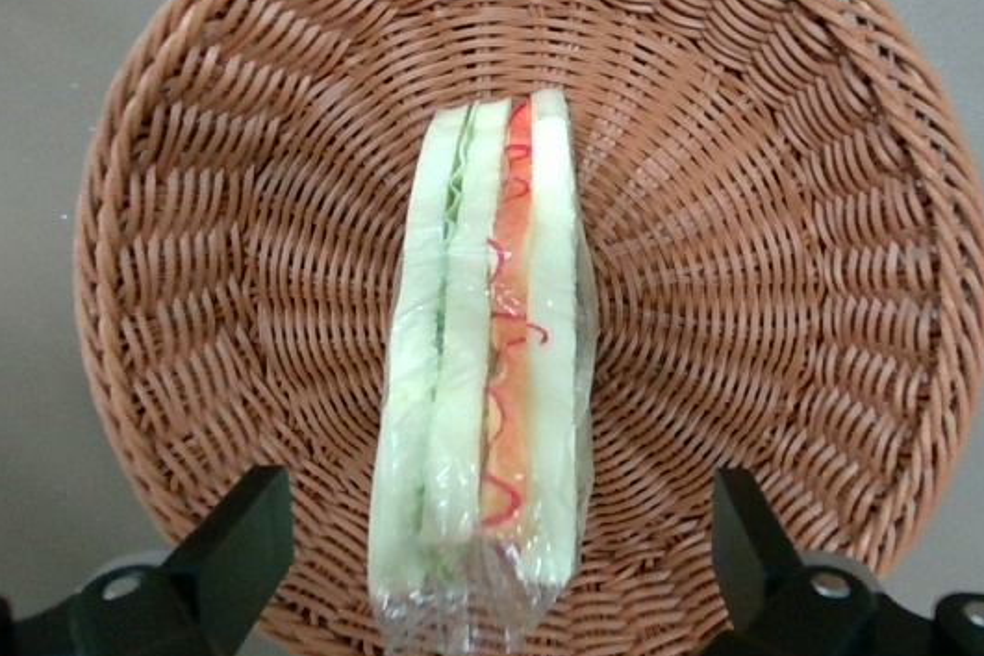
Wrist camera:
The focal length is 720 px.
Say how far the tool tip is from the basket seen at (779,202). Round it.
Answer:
Approx. 15 cm.
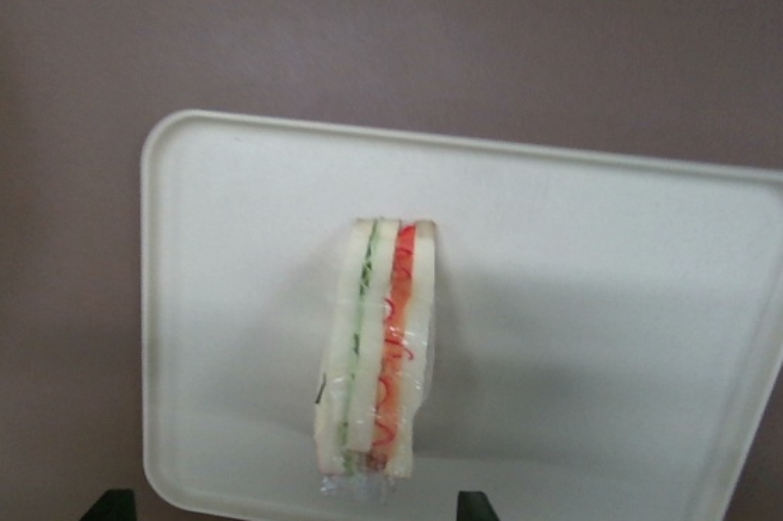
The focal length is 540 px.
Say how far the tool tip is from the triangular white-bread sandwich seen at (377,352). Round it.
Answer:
Approx. 11 cm.
